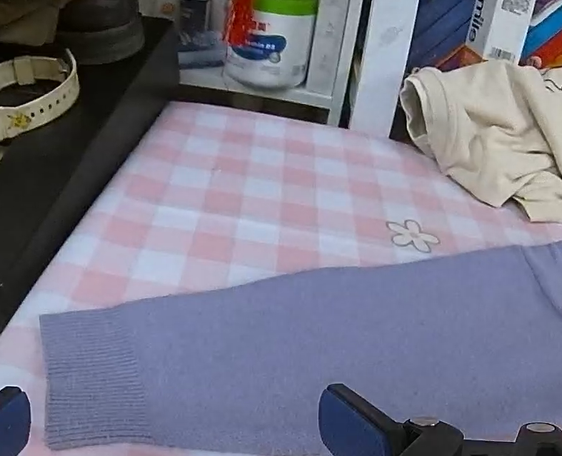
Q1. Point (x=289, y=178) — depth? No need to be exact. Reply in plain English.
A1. I'd estimate 40 cm.

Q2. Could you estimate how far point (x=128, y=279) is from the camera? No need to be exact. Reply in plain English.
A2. Approximately 28 cm.

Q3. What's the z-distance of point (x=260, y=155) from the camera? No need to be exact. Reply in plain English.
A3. It's 43 cm away.

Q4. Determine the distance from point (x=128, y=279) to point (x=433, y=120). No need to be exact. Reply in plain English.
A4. ~30 cm

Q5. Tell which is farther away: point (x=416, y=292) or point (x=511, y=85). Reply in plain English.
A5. Farther: point (x=511, y=85)

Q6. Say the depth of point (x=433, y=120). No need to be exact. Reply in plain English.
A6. It's 44 cm away.

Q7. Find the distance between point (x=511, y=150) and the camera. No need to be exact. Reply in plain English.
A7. Roughly 44 cm from the viewpoint.

